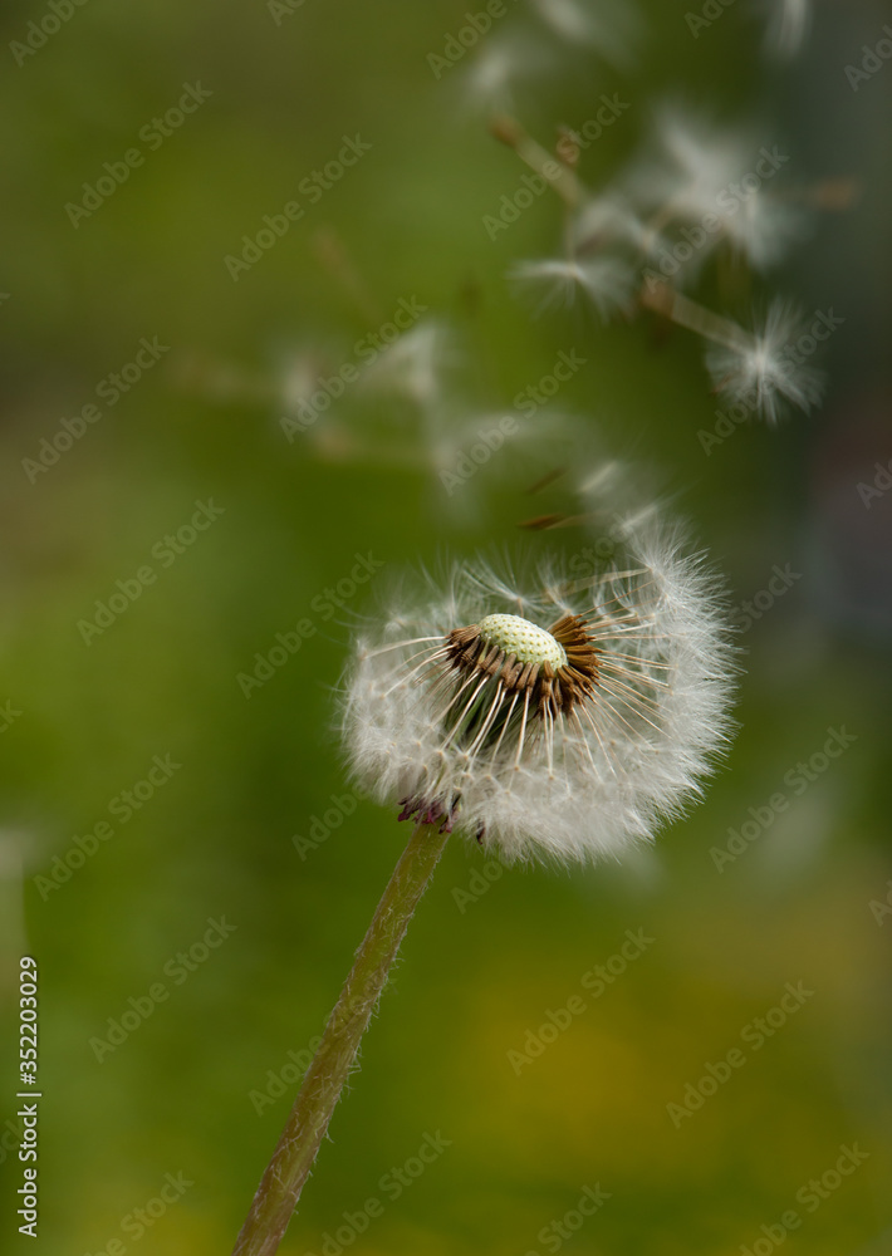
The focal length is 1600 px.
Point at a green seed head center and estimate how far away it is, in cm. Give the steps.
Location: (523, 641)
Edges: (480, 622), (565, 660)
Size in the image = sqrt((565 - 480)**2 + (660 - 622)**2) = 93 px
Actual size ~ 1.0 cm
Depth = focal length * actual size / size in the image = 1600 * 1.0 / 93 = 17.2 cm
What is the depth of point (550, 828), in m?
0.175
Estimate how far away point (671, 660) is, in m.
0.194
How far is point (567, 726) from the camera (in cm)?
18.2
